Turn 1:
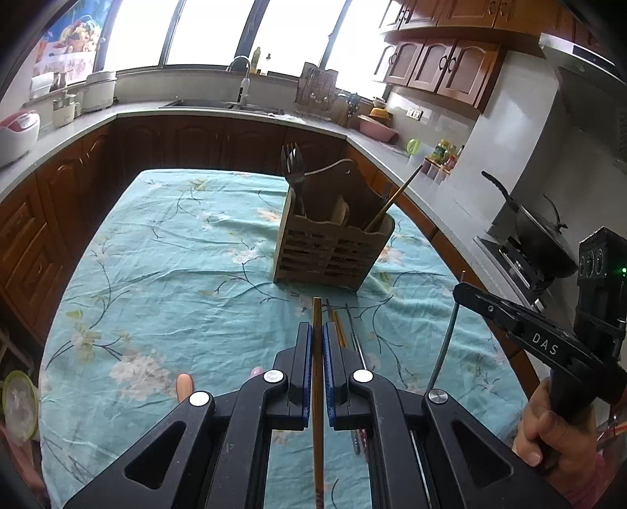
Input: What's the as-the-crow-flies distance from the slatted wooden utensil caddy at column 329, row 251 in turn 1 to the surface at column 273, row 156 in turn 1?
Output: 1285mm
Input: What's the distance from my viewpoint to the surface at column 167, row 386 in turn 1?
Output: 221mm
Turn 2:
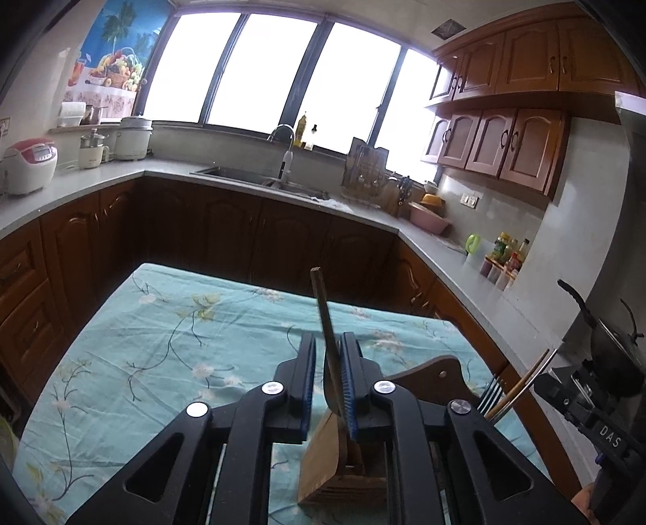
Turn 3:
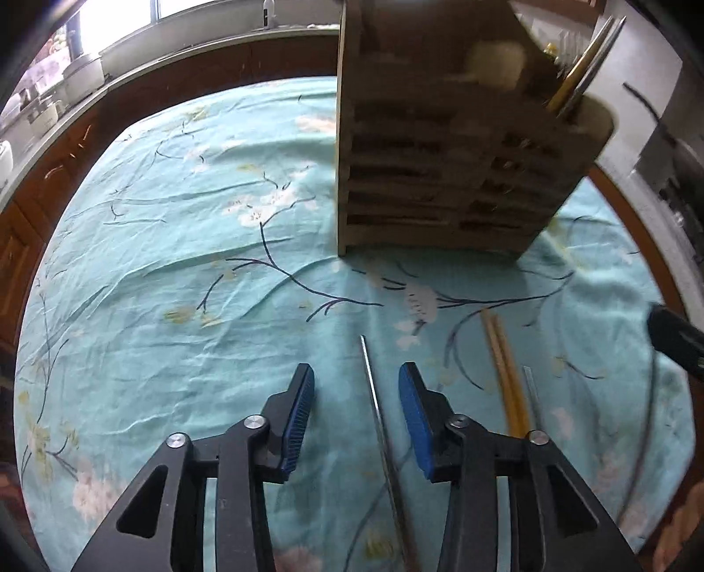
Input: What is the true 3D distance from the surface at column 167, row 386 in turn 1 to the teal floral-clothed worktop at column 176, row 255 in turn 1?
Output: 221mm
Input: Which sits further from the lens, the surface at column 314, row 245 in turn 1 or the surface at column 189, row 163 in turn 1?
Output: the surface at column 189, row 163 in turn 1
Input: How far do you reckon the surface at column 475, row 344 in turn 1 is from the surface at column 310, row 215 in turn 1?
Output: 393mm
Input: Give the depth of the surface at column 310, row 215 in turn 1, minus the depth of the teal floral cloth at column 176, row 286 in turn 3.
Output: 215mm
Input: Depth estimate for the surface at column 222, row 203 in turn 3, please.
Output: 193mm
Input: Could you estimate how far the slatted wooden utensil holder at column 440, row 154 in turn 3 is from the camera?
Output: 114mm
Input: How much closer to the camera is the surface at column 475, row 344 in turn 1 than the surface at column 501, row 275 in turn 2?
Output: 637mm
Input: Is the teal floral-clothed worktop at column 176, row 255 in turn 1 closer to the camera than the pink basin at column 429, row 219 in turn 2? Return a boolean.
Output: true
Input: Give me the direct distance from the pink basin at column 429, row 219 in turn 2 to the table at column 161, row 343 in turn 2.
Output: 1800mm
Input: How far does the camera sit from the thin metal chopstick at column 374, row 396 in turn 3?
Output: 139mm
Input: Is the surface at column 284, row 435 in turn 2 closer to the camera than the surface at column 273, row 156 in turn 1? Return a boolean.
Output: true
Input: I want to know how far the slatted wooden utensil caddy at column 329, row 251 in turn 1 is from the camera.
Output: 364mm
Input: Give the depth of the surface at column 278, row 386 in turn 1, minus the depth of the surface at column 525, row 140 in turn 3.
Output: -25mm
